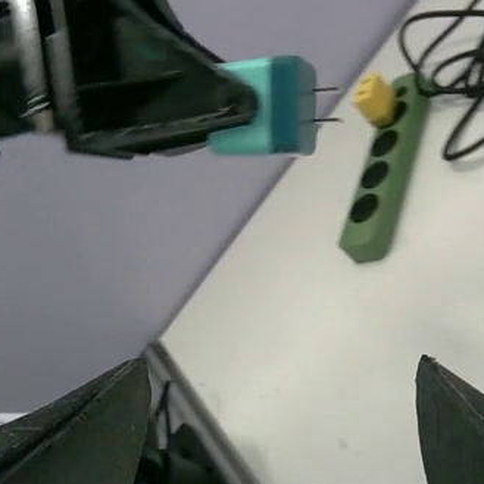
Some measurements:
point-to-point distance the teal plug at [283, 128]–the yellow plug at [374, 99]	42.2cm
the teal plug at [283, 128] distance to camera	24.7cm
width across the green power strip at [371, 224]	5.0cm
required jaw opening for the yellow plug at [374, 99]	5.4cm
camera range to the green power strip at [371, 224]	58.1cm
